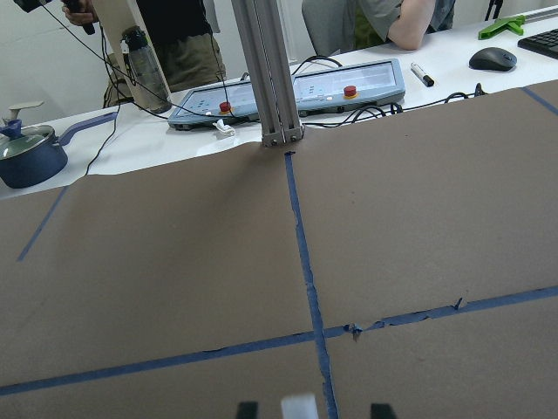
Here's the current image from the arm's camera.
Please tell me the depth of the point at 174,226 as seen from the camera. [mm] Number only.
560

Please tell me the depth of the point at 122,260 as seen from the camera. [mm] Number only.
524

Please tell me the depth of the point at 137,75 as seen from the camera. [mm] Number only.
1145

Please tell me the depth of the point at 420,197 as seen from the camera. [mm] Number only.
502

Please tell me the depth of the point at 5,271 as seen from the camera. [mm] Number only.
560

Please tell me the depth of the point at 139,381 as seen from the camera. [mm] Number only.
377

